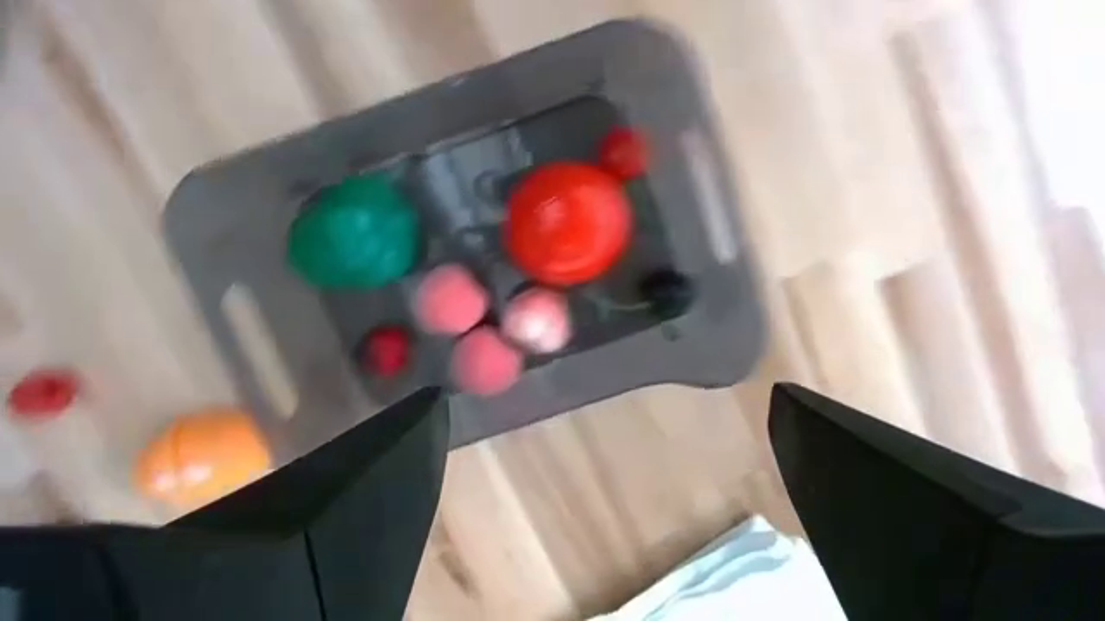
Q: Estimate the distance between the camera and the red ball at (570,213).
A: 0.233 meters.
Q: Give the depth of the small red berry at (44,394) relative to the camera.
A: 0.271 meters.
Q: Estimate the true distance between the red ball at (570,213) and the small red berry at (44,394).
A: 0.272 meters.
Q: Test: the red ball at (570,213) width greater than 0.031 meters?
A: Yep.
